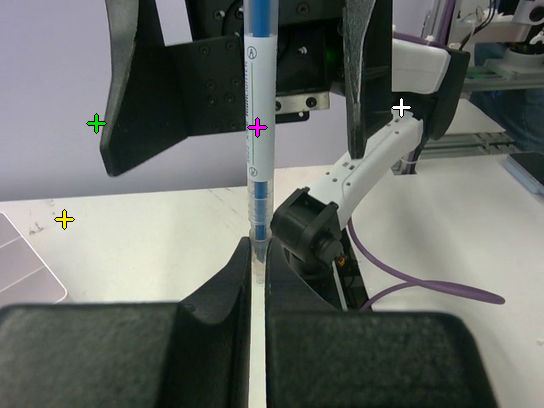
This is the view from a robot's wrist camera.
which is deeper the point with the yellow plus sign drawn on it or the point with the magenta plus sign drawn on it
the point with the yellow plus sign drawn on it
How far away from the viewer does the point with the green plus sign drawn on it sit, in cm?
Estimated at 63.5 centimeters.
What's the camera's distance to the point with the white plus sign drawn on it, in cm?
It's about 47.9 centimeters away.
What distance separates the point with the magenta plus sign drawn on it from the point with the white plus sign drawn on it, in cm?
It comes to 43.4 centimeters.
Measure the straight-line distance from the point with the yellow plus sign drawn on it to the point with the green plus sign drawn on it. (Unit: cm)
Just about 19.5 centimeters.
